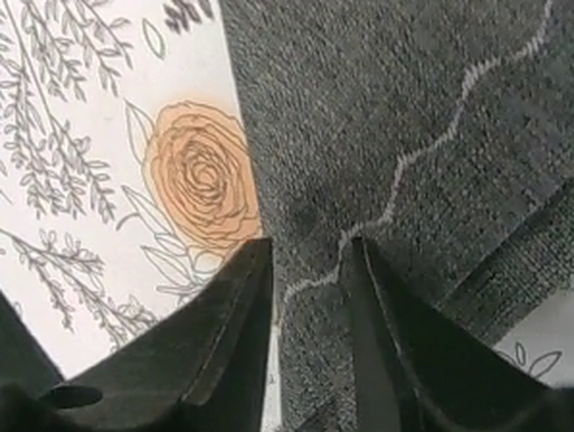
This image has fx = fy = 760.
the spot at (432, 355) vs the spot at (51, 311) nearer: spot at (432, 355)
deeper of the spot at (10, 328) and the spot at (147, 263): spot at (10, 328)
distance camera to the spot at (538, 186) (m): 0.13
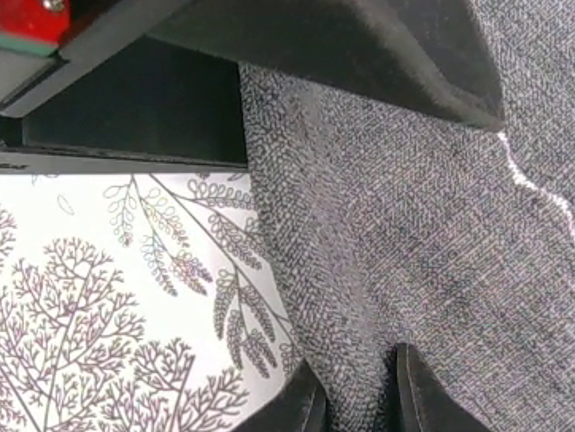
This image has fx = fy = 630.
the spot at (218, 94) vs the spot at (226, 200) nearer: spot at (218, 94)
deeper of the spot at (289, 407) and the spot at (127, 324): spot at (127, 324)
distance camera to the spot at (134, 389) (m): 0.16
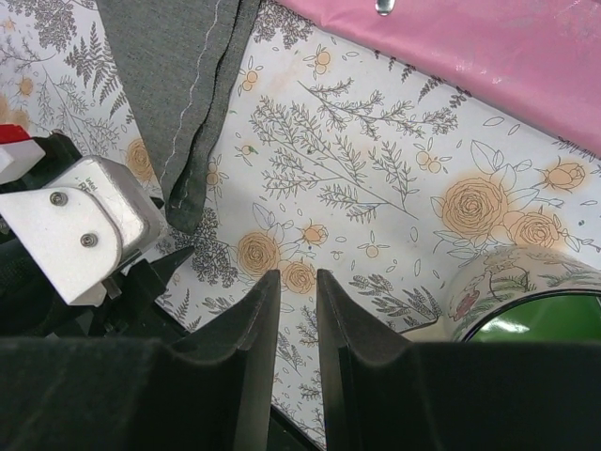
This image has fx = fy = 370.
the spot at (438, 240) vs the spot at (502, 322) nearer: spot at (502, 322)
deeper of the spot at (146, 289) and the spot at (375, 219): spot at (375, 219)
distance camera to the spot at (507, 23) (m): 0.23
